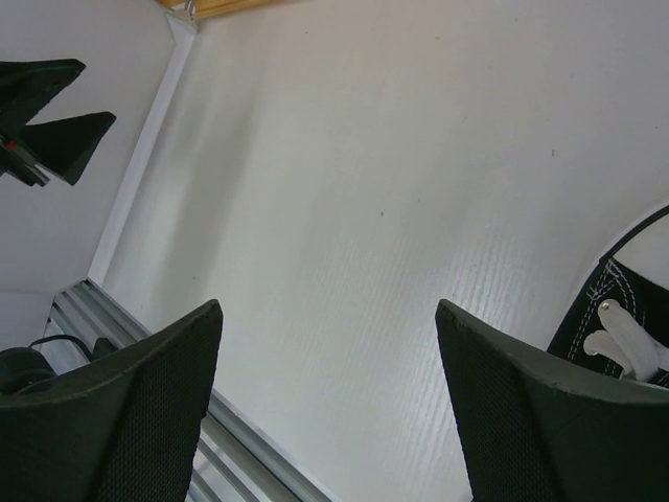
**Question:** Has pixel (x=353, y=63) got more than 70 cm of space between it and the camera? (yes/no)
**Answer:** no

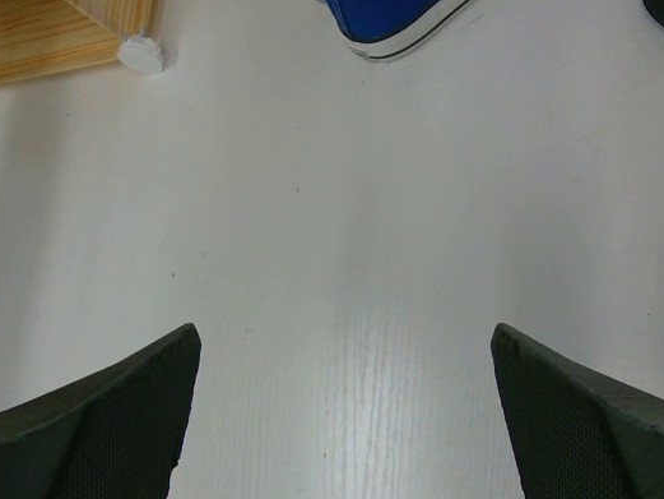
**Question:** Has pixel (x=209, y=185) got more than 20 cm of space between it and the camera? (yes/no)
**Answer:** yes

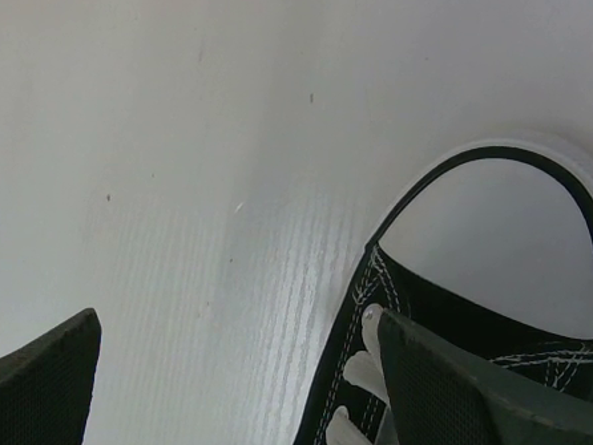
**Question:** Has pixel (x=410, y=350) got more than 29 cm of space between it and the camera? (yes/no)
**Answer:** no

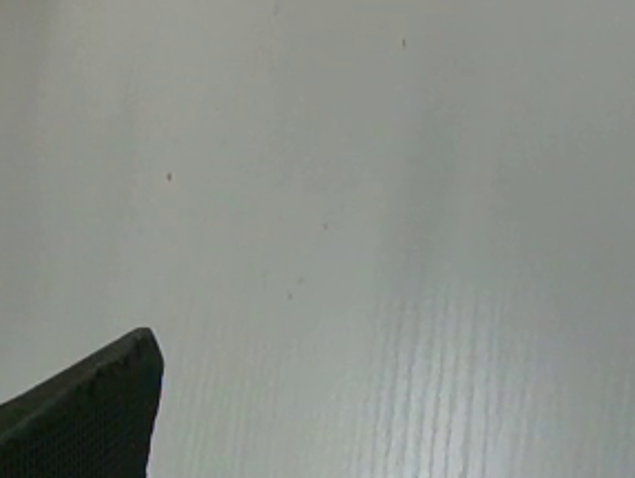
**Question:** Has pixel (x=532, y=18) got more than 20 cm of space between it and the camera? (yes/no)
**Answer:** yes

